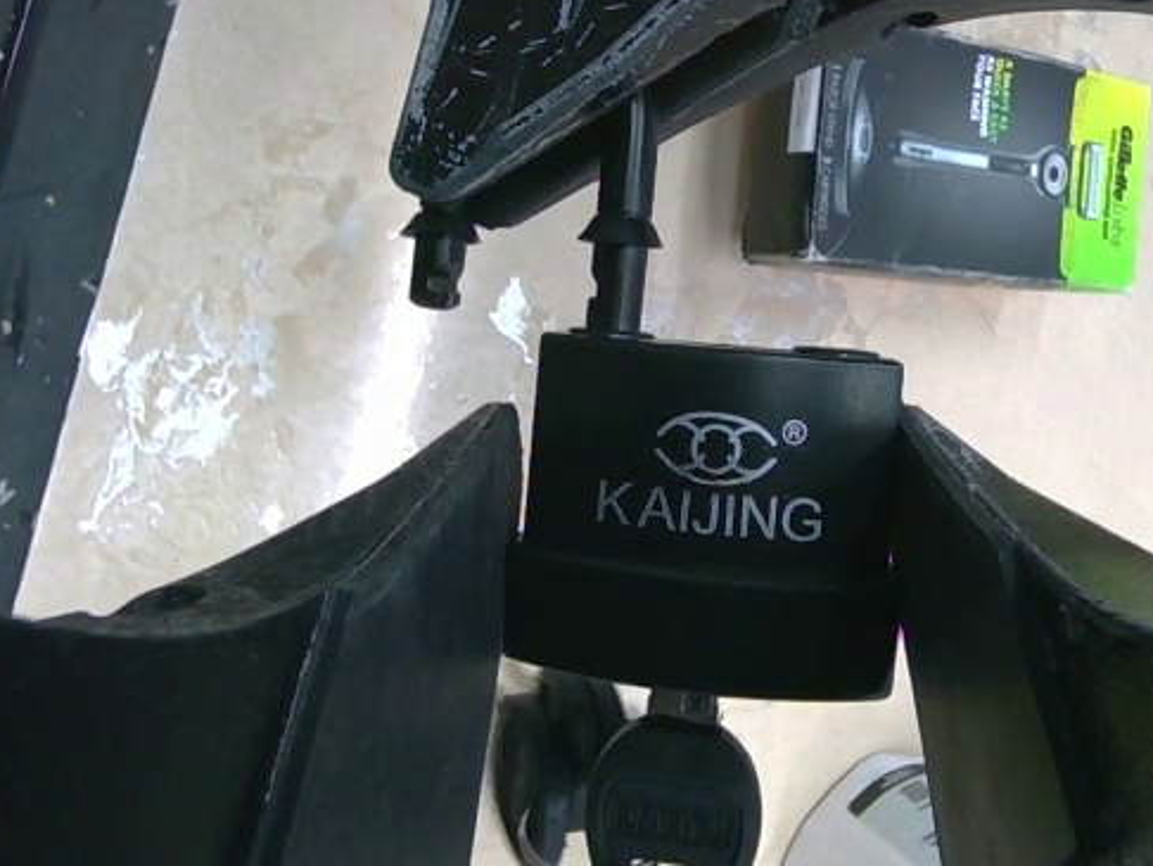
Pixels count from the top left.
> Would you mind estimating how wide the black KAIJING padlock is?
about 5.0 cm
